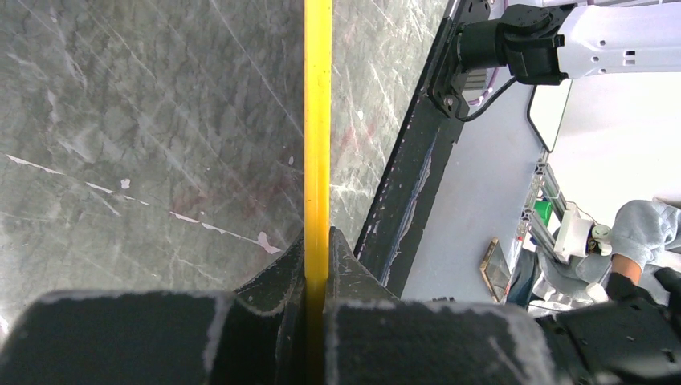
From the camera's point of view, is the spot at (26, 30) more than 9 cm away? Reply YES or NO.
YES.
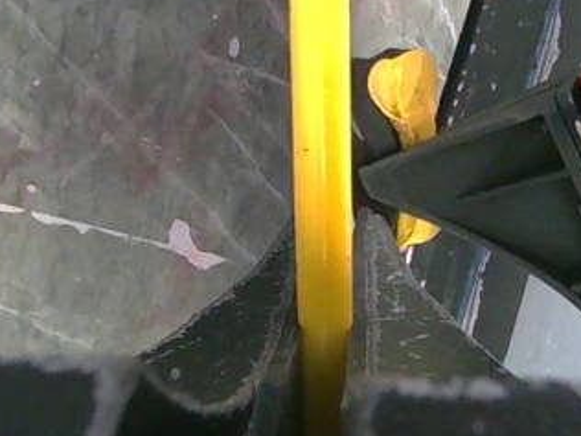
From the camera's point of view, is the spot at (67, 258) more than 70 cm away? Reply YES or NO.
NO.
